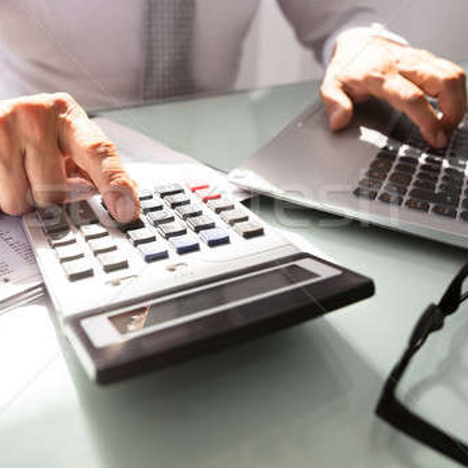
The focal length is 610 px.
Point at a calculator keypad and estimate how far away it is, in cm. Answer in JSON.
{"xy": [149, 232], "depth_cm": 34.1}
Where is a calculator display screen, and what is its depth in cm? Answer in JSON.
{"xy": [208, 299], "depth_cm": 28.7}
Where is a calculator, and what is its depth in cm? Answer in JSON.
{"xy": [176, 276], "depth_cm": 30.7}
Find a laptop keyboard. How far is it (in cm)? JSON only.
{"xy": [447, 172], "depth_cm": 44.3}
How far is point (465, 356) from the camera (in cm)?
30.0
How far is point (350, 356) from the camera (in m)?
0.296
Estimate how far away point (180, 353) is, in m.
0.256
